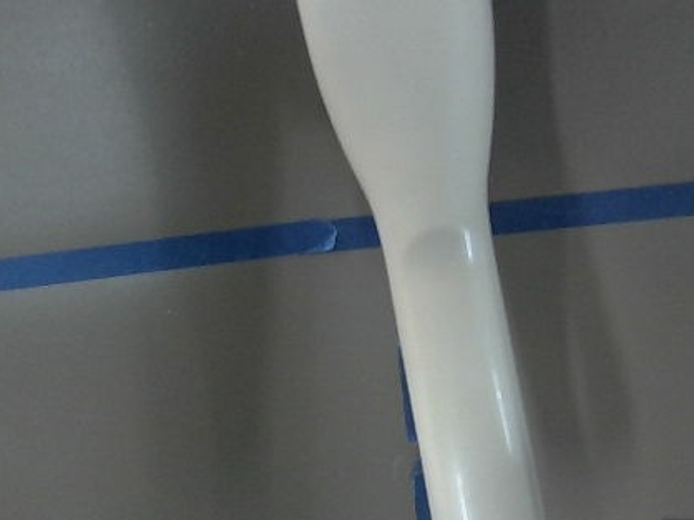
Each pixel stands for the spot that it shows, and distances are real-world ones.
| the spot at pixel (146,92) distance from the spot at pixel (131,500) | 13cm |
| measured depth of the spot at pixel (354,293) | 23cm |
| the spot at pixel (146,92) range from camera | 21cm |
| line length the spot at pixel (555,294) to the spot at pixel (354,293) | 6cm |
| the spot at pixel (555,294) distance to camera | 23cm |
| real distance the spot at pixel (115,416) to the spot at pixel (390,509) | 9cm |
